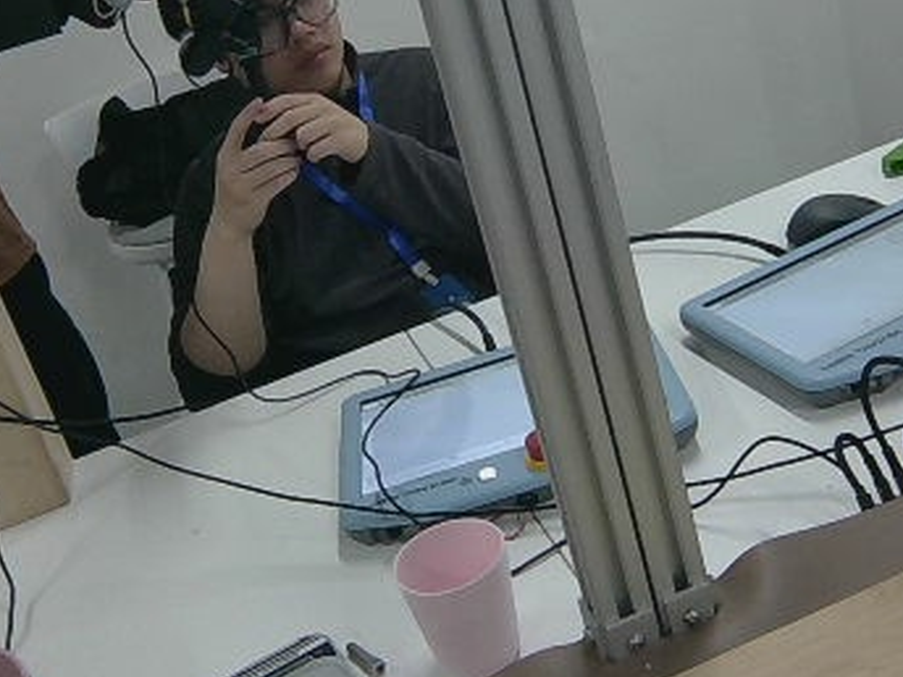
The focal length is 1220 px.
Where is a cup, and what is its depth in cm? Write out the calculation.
Pixel: (450, 570)
Edges: (419, 620), (508, 576)
Size in the image = √((508 - 419)² + (620 - 576)²) = 99 px
Actual size ≈ 6.3 cm
Depth = focal length · actual size / size in the image = 1220 · 6.3 / 99 = 77.6 cm
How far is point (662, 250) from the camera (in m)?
1.336
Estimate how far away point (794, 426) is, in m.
0.966
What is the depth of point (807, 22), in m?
2.757
